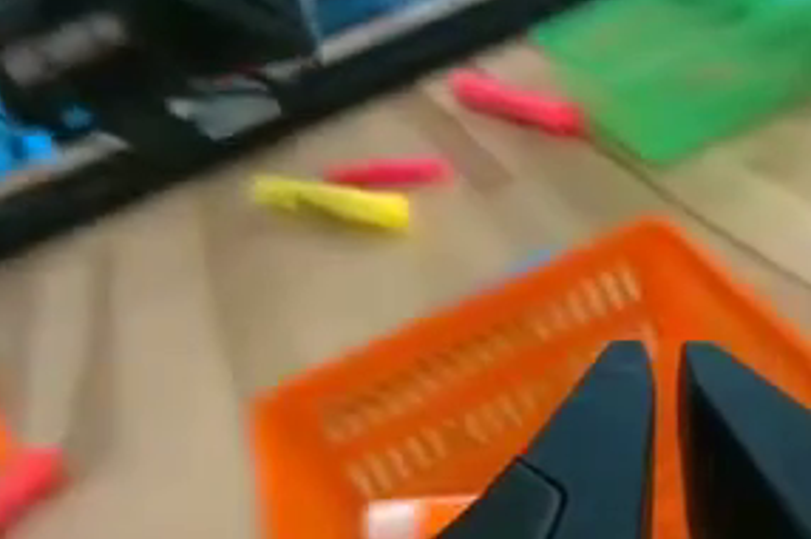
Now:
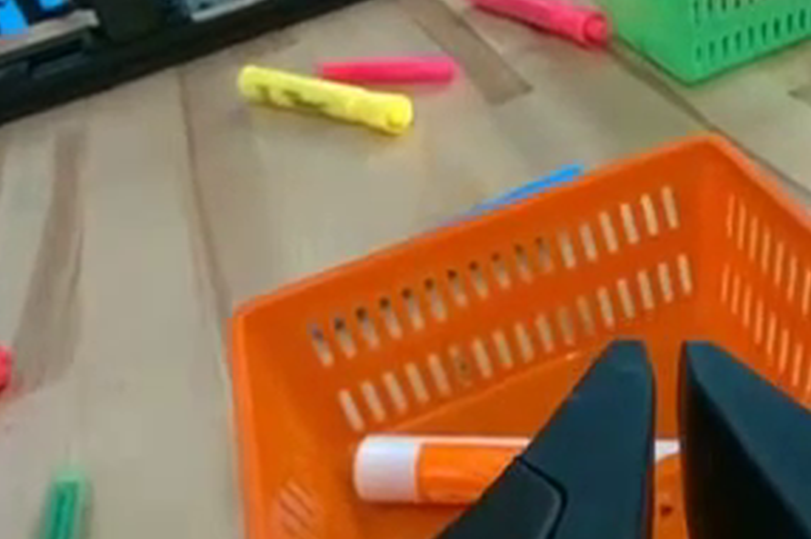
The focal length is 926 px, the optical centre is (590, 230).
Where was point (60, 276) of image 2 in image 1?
[101, 382]
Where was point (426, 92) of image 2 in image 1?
[421, 189]
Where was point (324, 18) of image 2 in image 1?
[328, 123]
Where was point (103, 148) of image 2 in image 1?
[133, 262]
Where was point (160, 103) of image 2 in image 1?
[182, 215]
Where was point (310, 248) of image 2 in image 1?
[323, 340]
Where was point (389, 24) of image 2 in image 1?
[387, 125]
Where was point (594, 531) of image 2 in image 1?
on the gripper
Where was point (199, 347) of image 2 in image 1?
[228, 437]
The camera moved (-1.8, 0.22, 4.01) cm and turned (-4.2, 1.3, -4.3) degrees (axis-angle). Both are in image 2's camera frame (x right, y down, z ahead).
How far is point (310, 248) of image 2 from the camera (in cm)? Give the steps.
Same point in image 1: (323, 340)
Lens distortion: small
With the camera's turn undone = (323, 340) rotated by (4.2, -1.3, 4.3) degrees = (297, 251)
Shift in x = 297 - 310 = -13 px
Pixels from centre = 297 - 590 = -293 px
Depth = (focal length * move right - pixels from centre * move ahead) / shift = (926 * (-1.8) - (-293) * 4.01) / (-13) = (-1666.8 - (-1174.93)) / (-13) = -491.87 / (-13) = 37.8 cm
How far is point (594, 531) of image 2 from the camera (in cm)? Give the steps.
Same point in image 1: it moves with the camera, so can't triangulate
Estimated depth ≈ 6.4 cm
